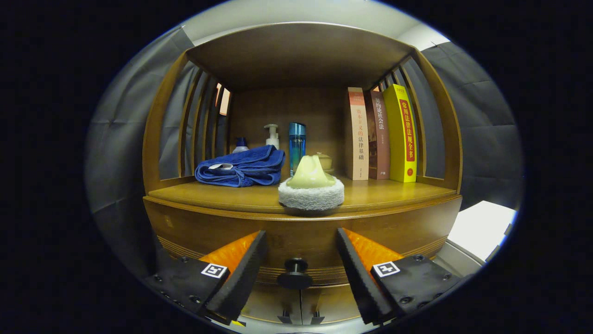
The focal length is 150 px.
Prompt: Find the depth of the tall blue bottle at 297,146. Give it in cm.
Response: 48.3

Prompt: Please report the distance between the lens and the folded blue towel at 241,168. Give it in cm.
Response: 29.1

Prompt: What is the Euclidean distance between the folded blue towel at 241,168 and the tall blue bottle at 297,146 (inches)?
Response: 9.4

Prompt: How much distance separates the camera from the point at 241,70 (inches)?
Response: 13.9

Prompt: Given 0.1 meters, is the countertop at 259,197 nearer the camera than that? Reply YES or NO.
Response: NO

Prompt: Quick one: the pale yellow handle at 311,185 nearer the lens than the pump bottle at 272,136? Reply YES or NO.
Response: YES

